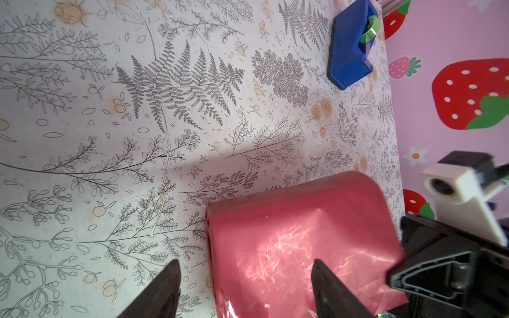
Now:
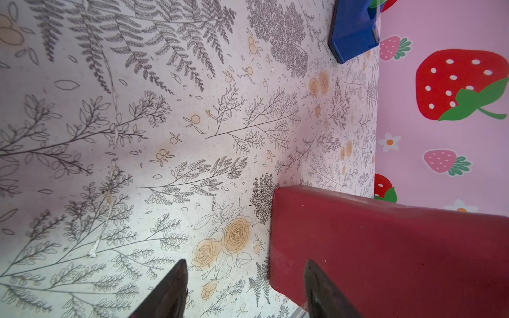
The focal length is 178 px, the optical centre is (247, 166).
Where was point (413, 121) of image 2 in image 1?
[438, 132]
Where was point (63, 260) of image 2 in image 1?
[135, 236]
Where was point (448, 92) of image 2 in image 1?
[470, 101]
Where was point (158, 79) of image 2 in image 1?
[192, 121]
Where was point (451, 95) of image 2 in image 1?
[474, 103]
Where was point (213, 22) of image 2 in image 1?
[228, 80]
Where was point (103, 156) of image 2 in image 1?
[160, 171]
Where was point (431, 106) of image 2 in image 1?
[454, 116]
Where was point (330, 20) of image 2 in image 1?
[327, 58]
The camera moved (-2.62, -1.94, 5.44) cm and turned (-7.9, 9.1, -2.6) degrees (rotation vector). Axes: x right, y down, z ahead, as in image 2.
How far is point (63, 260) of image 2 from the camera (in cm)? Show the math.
In image 1: (135, 236)
Lens distortion: small, but non-square pixels can throw off triangulation
Estimated depth ≈ 11.2 cm
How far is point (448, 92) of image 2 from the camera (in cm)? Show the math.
In image 1: (470, 101)
Lens distortion: small
Without the rotation = (470, 101) rotated by (7.9, -9.1, 2.6) degrees = (420, 94)
Disparity in x = 420 − 448 = -28 px
Pixels from centre = 420 − 247 = 173 px
Depth = (focal length × move right − pixels from centre × move ahead) ÷ disparity = (178 × (-2.62) − 173 × 5.44) ÷ (-28) = (-466.36 − 941.12) ÷ (-28) = -1407.48 ÷ (-28) = 50.3 cm
